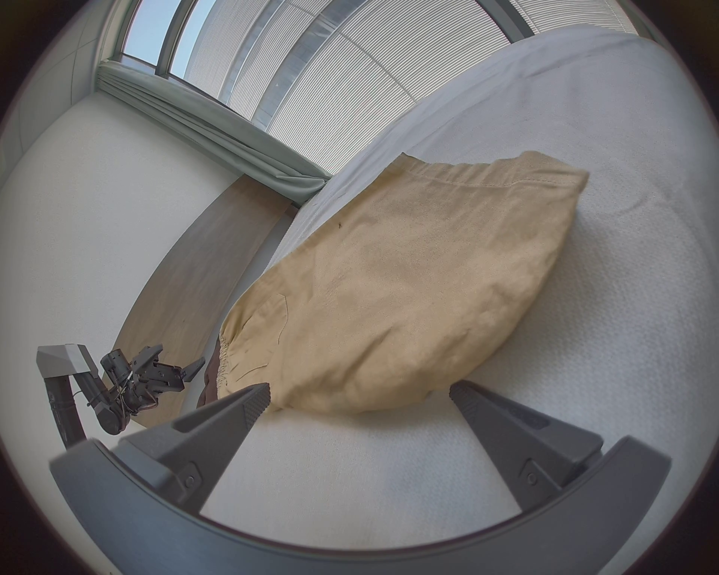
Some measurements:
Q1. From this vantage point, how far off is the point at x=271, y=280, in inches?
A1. 12.1 in.

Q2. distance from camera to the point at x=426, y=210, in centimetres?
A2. 15.3 cm.

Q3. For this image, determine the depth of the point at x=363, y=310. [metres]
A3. 0.130 m.

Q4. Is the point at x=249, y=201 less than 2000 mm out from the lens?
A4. Yes.

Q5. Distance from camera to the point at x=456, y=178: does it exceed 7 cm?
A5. Yes.

